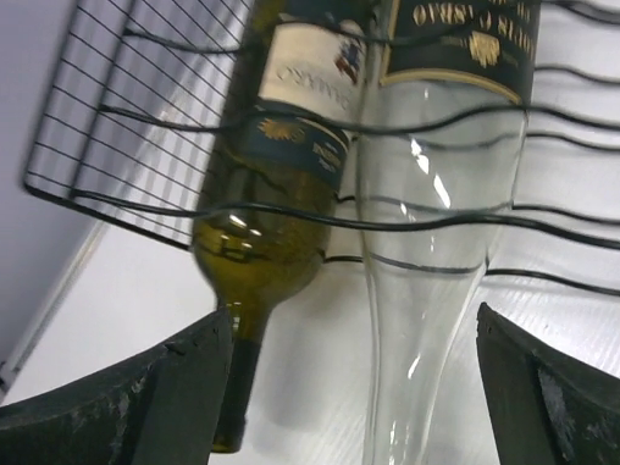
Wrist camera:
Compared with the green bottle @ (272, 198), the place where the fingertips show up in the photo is lower.
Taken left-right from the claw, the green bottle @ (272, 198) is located 4.4cm left.
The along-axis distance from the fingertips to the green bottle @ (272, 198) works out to 9.9cm.
